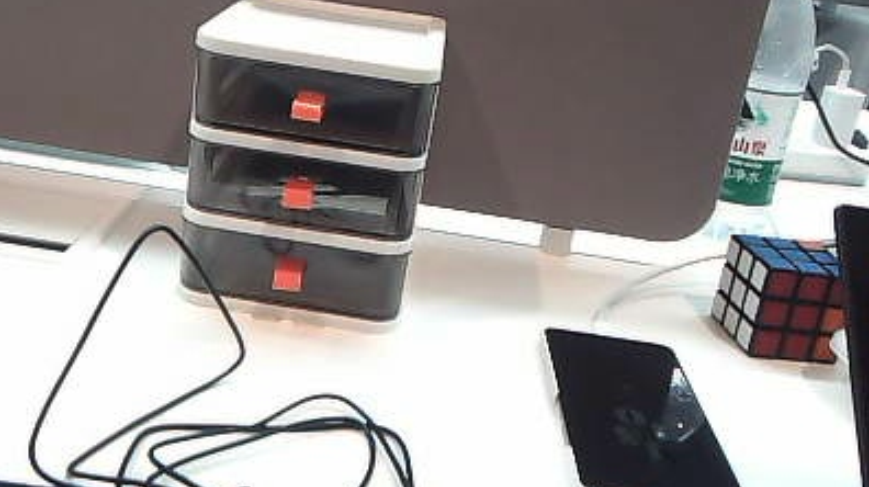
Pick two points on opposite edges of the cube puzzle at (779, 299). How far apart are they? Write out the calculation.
True span ≈ 7.2 cm
Edges: (774, 355), (785, 240)
Span in pixels = √((785 − 774)² + (355 − 240)²) = 116 px
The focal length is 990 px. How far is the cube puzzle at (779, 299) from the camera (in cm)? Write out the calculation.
Depth = focal length × true span / span in pixels = 990 × 7.2 / 116 = 61.4 cm
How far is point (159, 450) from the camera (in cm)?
44.3
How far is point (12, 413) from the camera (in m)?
0.45
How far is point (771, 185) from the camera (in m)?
0.81
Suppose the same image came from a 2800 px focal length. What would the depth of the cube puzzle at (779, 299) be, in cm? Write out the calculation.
Depth = focal length × true span / span in pixels = 2800 × 7.2 / 116 = 173.8 cm
